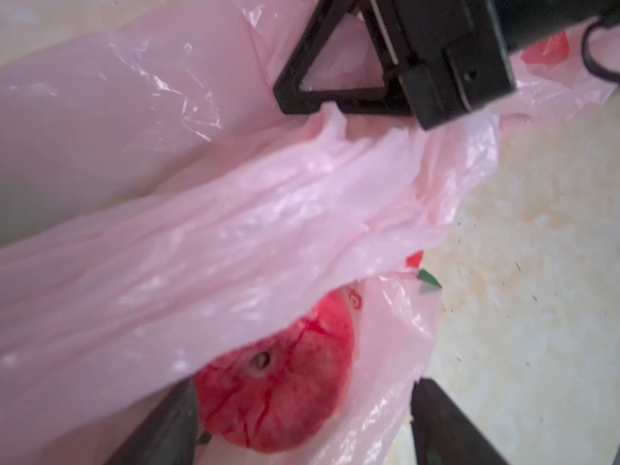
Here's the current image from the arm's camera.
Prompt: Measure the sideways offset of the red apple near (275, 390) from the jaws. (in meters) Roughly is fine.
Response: left by 0.01 metres

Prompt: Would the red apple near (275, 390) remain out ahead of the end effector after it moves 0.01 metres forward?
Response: yes

